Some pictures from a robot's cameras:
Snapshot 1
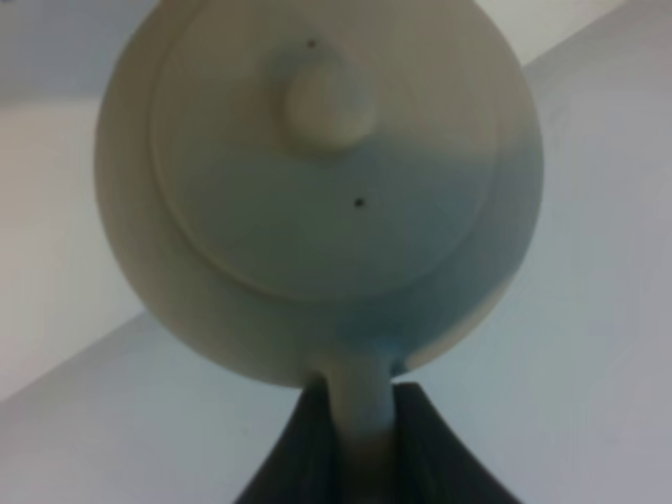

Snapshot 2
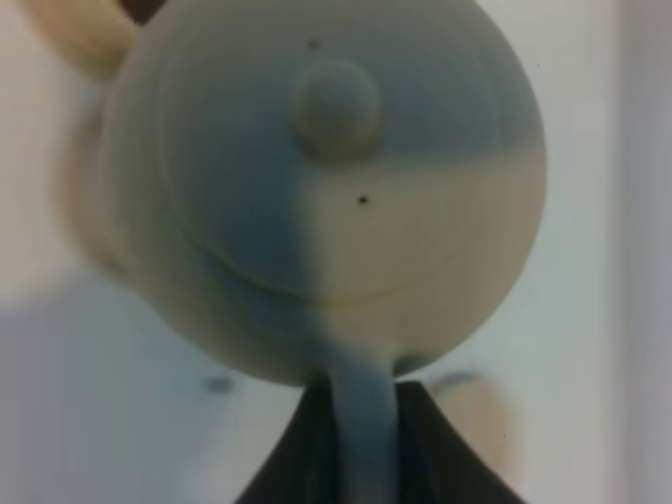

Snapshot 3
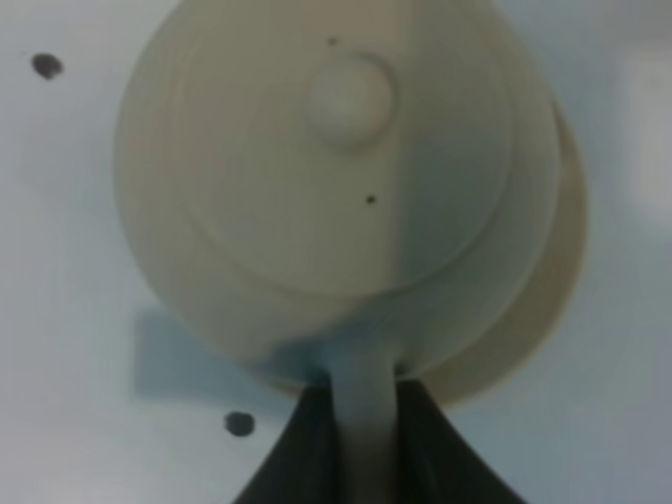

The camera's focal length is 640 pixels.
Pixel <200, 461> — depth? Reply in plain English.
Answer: Approximately 7.0 inches.
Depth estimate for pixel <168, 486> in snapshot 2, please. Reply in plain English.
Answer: Roughly 11.7 inches.
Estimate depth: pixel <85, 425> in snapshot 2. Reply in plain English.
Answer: 10.4 inches or so.
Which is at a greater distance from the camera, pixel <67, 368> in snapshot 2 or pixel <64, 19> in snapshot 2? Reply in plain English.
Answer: Pixel <67, 368> in snapshot 2 is the more distant one.
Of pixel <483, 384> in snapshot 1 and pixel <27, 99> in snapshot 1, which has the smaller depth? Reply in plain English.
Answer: It's pixel <27, 99> in snapshot 1.
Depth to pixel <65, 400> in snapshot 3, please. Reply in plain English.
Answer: Depth: 6.9 inches.
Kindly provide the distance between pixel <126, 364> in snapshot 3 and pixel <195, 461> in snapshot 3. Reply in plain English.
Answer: It's about 1.3 inches.
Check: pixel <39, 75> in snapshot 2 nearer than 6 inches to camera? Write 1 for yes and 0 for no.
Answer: 0
